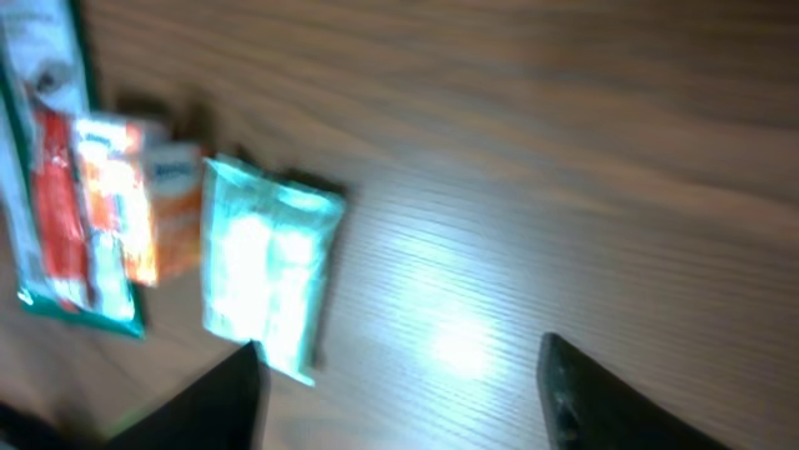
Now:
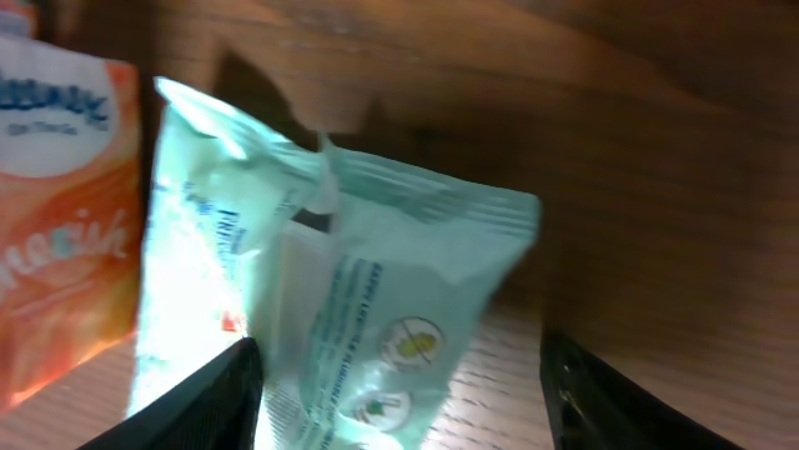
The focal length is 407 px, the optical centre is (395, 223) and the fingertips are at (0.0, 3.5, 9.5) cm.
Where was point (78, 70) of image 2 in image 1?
[182, 156]
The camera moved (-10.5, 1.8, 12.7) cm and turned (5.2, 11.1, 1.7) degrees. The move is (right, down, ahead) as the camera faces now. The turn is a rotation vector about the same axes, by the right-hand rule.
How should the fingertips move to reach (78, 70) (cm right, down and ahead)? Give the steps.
Same point in image 1: (182, 156)
Lens distortion: small
With the camera's turn undone = (182, 156) rotated by (-5.2, -11.1, -1.7) degrees = (70, 196)
Disparity in y = 196 − 70 = 126 px
Pixels from centre = 196 − 223 = -27 px
Depth = (focal length × move down − pixels from centre × move ahead) / disparity = (407 × 1.8 − (-27) × 12.7) / 126 = (732.6 − (-342.9)) / 126 = 1075.5 / 126 = 8.5 cm
Right of the camera = (x − centre x) × depth / focal length = (78 − 395) × 8.5 / 407 = -6.6 cm
Down from the camera = (y − centre y) × depth / focal length = (70 − 223) × 8.5 / 407 = -3.2 cm
Offset = (right, down, depth) − fingertips = (-6.6, -3.2, 8.5) − (0.0, 3.5, 9.5) = (-6.6, -6.7, -1.0) cm
Between the fingers? no
